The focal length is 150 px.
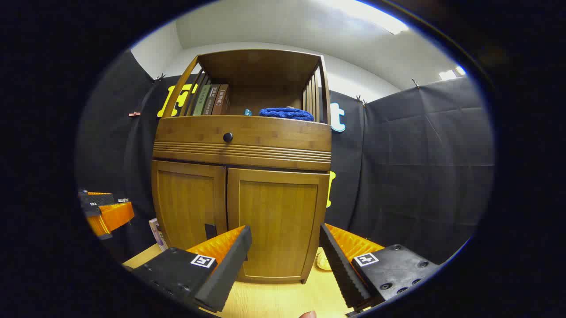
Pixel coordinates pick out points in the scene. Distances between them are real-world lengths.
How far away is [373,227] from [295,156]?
86.9cm

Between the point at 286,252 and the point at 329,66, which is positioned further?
the point at 329,66

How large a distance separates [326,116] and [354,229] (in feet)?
3.267

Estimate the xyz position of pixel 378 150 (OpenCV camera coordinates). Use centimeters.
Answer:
(65.1, -9.1, 81.3)

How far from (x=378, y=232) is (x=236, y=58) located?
4.495ft

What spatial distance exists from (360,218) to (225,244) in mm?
1071

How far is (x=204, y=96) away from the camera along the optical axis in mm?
566

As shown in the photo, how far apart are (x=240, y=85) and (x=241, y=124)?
0.582 m

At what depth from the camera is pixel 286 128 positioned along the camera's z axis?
0.325 meters

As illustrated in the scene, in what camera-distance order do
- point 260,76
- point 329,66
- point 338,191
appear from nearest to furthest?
point 260,76
point 338,191
point 329,66

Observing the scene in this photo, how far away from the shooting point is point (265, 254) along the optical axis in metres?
0.308

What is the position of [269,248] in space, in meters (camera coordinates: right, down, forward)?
(-0.039, 0.261, 0.310)

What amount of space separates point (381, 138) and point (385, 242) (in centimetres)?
78.8

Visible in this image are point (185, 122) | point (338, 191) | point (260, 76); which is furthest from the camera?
point (338, 191)

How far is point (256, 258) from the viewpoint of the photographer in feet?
0.994

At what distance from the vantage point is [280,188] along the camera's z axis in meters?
0.323

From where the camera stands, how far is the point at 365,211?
841 millimetres

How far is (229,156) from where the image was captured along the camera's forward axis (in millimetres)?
306

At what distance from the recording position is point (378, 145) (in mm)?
821

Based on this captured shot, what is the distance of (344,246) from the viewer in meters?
0.084

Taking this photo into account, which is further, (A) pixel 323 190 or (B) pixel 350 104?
(B) pixel 350 104

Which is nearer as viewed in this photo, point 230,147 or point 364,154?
point 230,147

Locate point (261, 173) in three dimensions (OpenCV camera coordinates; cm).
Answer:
(-5.1, 2.8, 31.5)
